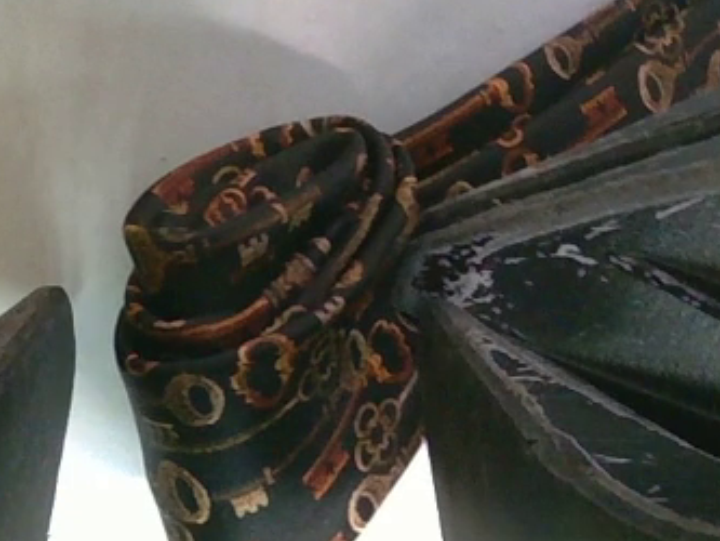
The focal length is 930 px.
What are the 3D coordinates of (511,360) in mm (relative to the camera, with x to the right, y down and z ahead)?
(18, 11, 118)

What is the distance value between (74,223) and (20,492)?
0.158ft

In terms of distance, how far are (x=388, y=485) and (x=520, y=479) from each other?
0.06 meters

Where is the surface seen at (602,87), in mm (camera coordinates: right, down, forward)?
(45, -35, 179)

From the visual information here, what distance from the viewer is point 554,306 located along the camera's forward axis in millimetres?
140

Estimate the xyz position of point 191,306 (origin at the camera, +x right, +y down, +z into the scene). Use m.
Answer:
(-0.024, 0.005, 0.130)

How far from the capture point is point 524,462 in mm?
98

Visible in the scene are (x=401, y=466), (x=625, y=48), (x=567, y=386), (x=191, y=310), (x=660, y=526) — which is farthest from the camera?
(x=625, y=48)

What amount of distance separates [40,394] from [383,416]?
53 mm

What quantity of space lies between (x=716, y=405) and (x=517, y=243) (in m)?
0.04

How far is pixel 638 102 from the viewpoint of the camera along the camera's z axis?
7.24 inches

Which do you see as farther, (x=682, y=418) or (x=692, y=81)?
(x=692, y=81)

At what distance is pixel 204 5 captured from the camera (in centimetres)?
14.9

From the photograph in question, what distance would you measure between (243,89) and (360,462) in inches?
2.52

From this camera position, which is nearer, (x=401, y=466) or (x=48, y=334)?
(x=48, y=334)

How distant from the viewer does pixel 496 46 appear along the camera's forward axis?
0.18 meters

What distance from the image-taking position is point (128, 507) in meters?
0.17

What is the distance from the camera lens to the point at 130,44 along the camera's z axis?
145 millimetres

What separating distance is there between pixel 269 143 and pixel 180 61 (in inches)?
0.87

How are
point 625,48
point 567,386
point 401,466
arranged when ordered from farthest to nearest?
point 625,48 > point 401,466 > point 567,386

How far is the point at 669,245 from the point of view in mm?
129

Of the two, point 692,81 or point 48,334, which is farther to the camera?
point 692,81

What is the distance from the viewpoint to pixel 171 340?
0.424 feet
